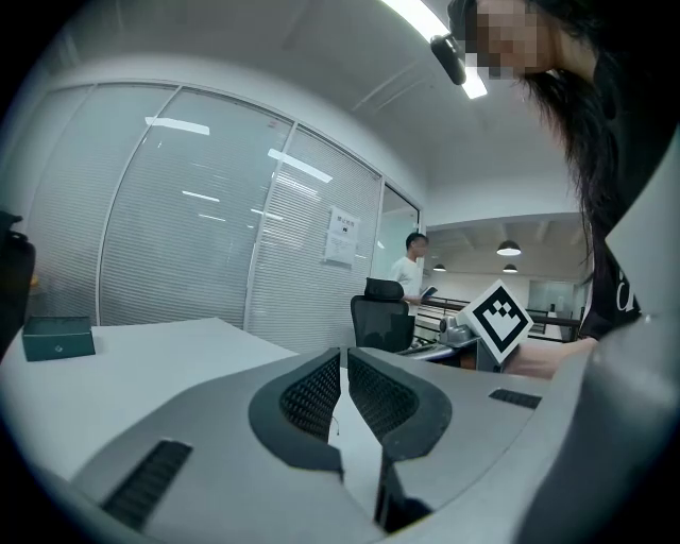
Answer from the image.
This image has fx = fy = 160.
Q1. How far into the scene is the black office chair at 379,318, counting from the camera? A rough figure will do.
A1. The black office chair at 379,318 sits about 1.11 metres away.

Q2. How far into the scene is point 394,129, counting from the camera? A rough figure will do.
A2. Point 394,129 sits about 1.74 metres away.

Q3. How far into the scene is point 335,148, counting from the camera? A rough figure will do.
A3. Point 335,148 sits about 1.25 metres away.

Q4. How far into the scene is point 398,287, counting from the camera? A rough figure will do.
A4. Point 398,287 sits about 1.18 metres away.

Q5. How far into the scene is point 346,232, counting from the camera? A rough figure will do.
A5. Point 346,232 sits about 1.37 metres away.

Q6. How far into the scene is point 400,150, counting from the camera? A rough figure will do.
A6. Point 400,150 sits about 1.81 metres away.

